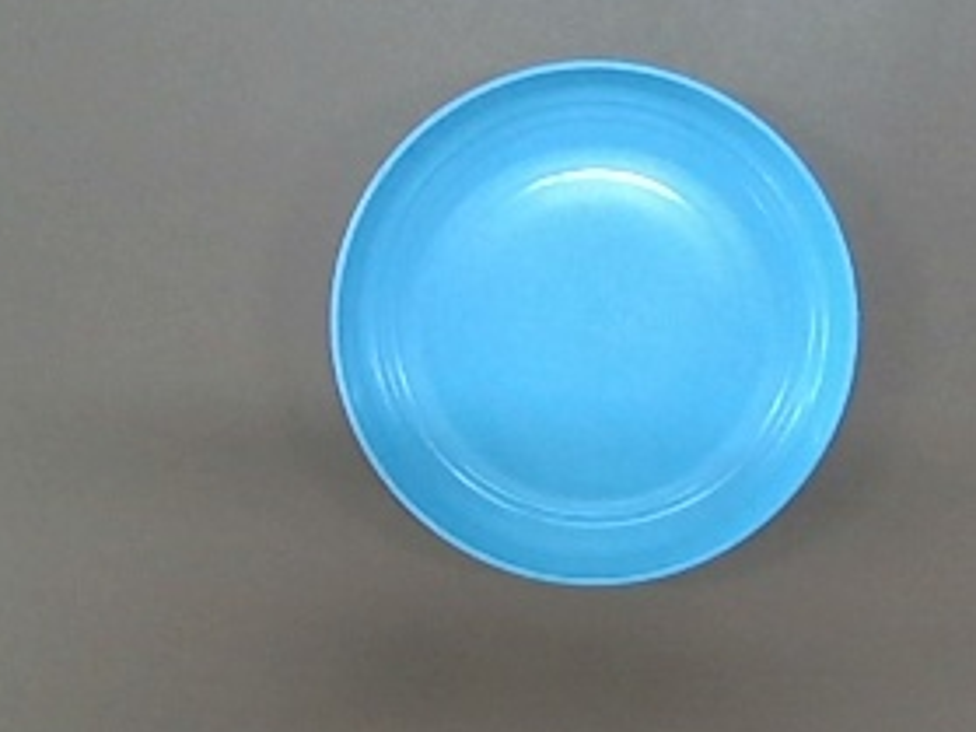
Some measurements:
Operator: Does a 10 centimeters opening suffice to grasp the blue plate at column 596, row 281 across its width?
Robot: no
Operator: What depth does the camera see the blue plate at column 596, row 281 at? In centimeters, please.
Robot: 52.1
